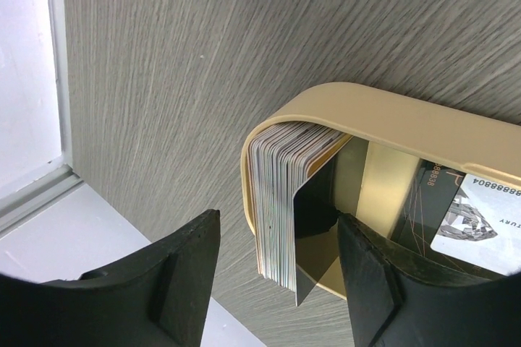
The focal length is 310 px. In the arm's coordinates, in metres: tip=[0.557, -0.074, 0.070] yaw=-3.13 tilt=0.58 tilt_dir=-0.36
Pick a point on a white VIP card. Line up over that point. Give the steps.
White VIP card: at (507, 229)
Where the gripper would land: (277, 212)
Offset right in the picture ≈ 0.094 m
Offset up in the picture ≈ 0.004 m
Picture right, in the arm's axes = (cos(yaw), sin(yaw)) = (cos(-3.13), sin(-3.13)) = (-1.000, -0.012)
Picture up, in the arm's axes = (-sin(yaw), cos(yaw)) = (0.012, -1.000)
Move = offset right × picture right + offset up × picture up = 0.094 × (-1.000, -0.012) + 0.004 × (0.012, -1.000) = (-0.094, -0.005) m
New position = tip + move = (0.557, -0.074) + (-0.094, -0.005) = (0.463, -0.079) m
Distance to move = √((-0.094)² + (-0.005)²) = 0.094 m
Already lined up (within 0.02 m)? 0.094 ≥ 0.02, so no
